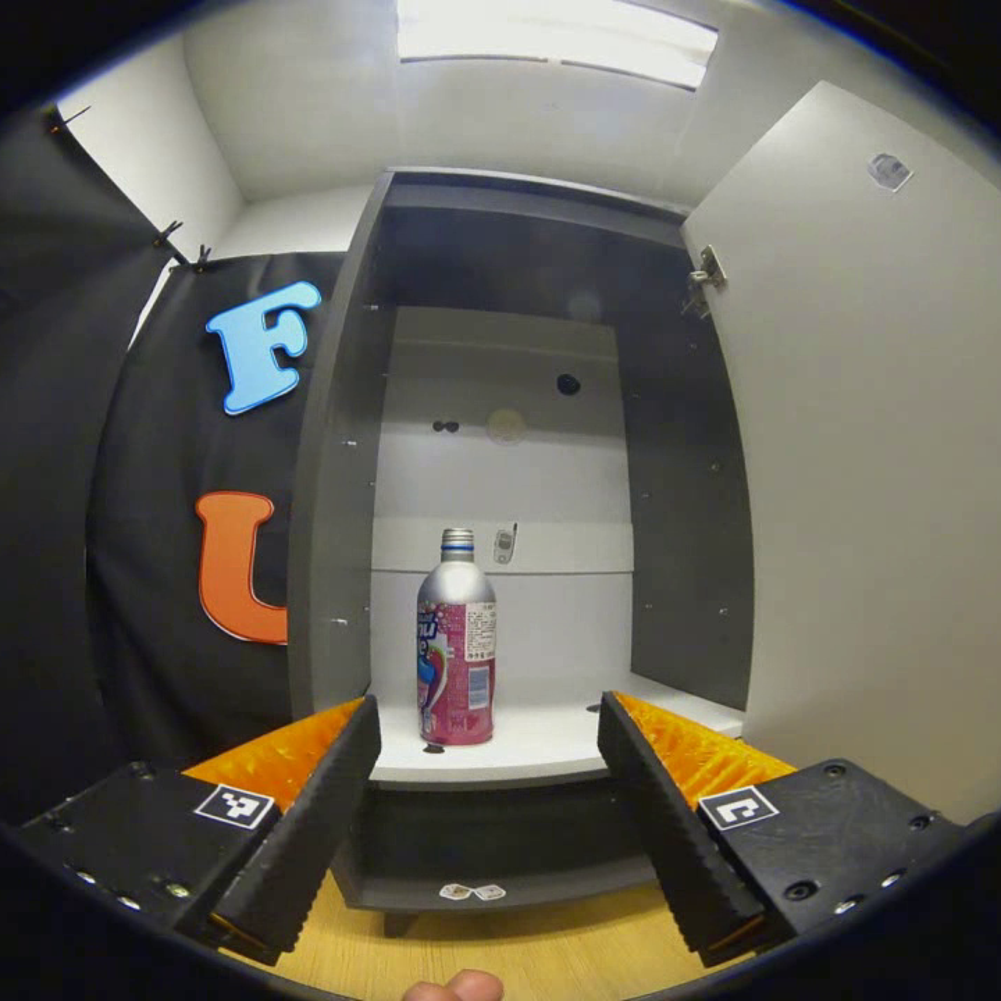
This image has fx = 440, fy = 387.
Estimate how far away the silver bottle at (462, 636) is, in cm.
33.1
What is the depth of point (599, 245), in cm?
42.2
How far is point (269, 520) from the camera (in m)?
0.69
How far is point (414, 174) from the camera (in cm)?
35.4
